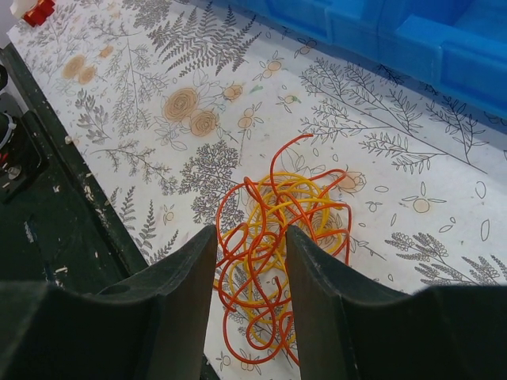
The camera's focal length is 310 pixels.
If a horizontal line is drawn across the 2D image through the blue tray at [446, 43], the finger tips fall below it.
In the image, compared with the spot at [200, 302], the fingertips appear higher.
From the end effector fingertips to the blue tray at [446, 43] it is 146 mm.
